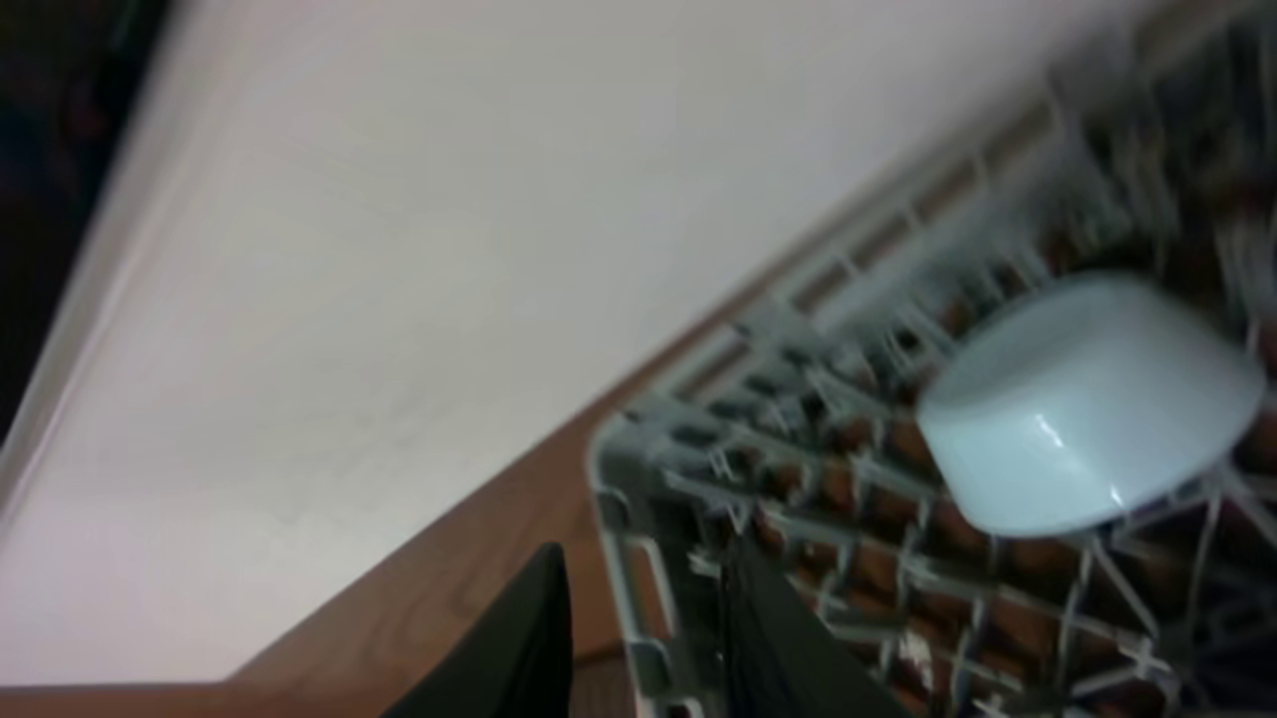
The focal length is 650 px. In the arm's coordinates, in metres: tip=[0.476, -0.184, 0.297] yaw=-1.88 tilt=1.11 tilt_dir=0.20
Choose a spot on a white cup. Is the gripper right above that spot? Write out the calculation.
White cup: pixel (1092, 399)
Where the gripper would land: (1110, 653)
Offset right in the picture: about 0.036 m (measured parallel to the ground, though from here the point appears left of the landing spot)
Offset up in the picture: about 0.083 m
Picture right, in the arm's axes = (cos(yaw), sin(yaw)) = (cos(-1.88), sin(-1.88)) = (-0.304, -0.953)
Picture up, in the arm's axes = (-sin(yaw), cos(yaw)) = (0.953, -0.304)
Move = offset right * picture right + offset up * picture up = 0.036 * (-0.304, -0.953) + 0.083 * (0.953, -0.304) = (0.068, -0.060) m
Target = tip + move = (0.476, -0.184) + (0.068, -0.060) = (0.544, -0.244) m
Length of the move = sqrt(0.068^2 + (-0.060)^2) = 0.091 m
Lined up (within 0.02 m)? 0.091 >= 0.02, so no
